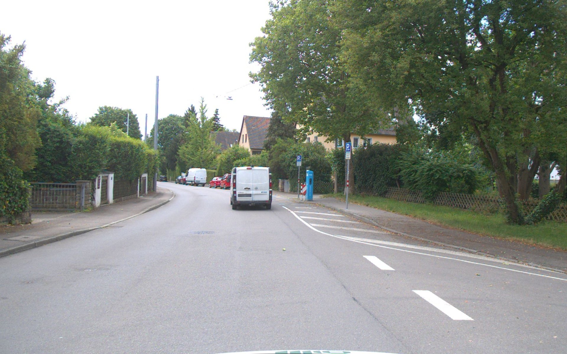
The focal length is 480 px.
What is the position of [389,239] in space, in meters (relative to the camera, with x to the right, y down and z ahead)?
(2.64, 1.64, 12.50)

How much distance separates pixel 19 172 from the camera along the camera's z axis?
12.6 m

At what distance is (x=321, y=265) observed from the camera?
8515 millimetres

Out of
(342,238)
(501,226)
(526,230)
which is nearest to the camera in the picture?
(342,238)

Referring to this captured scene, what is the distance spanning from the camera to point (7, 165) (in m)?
11.7

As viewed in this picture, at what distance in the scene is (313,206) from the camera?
2546cm

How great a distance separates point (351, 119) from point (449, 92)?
591 inches

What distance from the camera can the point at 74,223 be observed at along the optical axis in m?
14.9

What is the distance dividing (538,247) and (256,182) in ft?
40.7

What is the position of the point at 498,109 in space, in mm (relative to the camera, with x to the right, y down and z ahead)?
(6367, -1873, 14419)

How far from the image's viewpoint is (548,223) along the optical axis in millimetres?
18314

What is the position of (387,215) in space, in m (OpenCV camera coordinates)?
(3.94, 1.55, 18.84)

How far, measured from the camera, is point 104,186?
20.9 metres

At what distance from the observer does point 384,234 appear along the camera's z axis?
13.6 m

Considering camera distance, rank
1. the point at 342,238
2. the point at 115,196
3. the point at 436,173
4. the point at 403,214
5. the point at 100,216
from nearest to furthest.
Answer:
the point at 342,238
the point at 100,216
the point at 403,214
the point at 115,196
the point at 436,173

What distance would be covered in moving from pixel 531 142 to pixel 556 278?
8.39 m

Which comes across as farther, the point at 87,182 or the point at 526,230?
the point at 87,182

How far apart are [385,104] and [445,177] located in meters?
10.4

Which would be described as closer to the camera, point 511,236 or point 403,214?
point 511,236

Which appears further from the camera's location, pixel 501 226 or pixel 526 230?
pixel 501 226

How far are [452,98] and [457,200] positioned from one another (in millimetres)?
12174

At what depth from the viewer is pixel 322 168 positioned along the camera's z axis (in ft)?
140

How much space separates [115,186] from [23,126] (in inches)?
403
